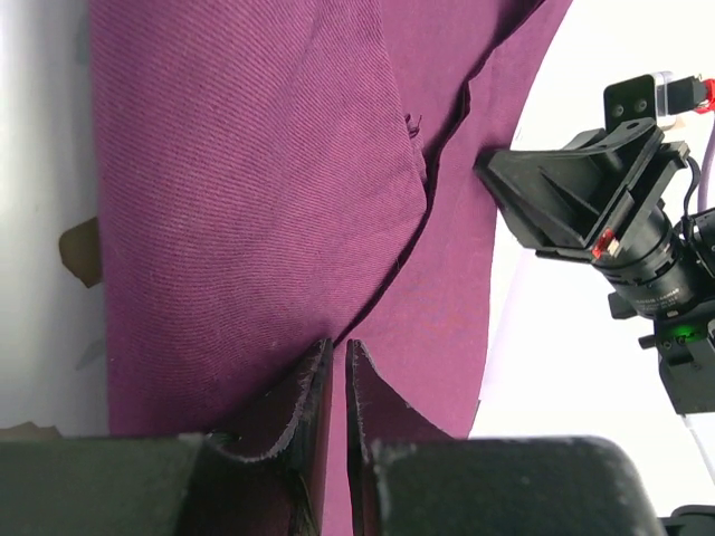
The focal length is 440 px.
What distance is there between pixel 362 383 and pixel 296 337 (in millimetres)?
34

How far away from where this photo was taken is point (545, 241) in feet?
0.973

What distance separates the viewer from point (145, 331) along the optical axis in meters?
0.084

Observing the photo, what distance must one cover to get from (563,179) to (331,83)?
211 mm

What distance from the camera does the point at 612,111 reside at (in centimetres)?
32.7

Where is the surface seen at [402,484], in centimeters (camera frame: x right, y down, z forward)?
(0.3, 1.5, 3.1)

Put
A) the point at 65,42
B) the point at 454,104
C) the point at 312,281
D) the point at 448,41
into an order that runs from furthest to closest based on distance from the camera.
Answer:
the point at 454,104 → the point at 448,41 → the point at 312,281 → the point at 65,42

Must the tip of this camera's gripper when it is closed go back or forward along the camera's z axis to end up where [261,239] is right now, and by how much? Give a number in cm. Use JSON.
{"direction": "back", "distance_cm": 4.7}

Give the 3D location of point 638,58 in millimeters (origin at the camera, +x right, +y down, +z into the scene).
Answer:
(377, -293, 593)

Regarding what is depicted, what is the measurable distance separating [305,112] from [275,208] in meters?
0.024

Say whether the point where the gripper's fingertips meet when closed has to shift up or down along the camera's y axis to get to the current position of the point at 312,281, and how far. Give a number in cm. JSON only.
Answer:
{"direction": "up", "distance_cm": 2.1}

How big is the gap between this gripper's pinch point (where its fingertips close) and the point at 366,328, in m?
0.022

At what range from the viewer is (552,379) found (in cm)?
78.0

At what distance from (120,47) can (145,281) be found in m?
0.039

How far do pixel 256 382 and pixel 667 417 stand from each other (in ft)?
2.694

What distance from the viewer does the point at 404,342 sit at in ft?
0.664

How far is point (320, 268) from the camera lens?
128 millimetres

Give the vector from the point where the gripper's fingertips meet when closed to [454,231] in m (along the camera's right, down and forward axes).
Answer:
(0.054, -0.045, 0.074)

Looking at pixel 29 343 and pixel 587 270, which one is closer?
pixel 29 343

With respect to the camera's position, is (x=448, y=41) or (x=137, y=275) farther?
(x=448, y=41)

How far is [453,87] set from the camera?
0.617ft

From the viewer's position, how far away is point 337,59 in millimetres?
107

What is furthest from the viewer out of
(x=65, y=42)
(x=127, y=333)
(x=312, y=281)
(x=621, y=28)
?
(x=621, y=28)

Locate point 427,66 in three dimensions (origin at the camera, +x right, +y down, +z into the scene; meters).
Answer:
(0.023, -0.076, 0.160)

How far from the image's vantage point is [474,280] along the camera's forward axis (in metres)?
0.252

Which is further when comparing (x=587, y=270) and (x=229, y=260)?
(x=587, y=270)

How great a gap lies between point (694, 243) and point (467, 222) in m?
0.192
